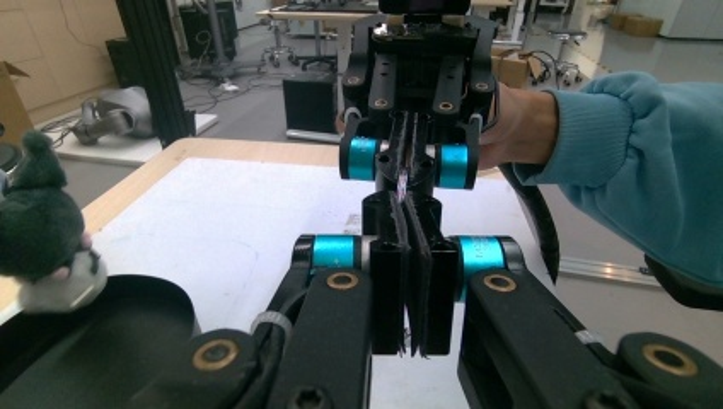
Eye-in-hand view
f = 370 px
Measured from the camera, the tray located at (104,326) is 318 mm away.
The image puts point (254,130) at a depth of 2378 mm.
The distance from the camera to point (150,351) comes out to 299 mm.
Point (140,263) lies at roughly 387 mm from the camera.
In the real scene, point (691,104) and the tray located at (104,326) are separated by 471 mm, point to point.
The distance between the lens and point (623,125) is 243 mm.
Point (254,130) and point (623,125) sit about 2341 mm from each other.
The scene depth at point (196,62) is 3379 mm.
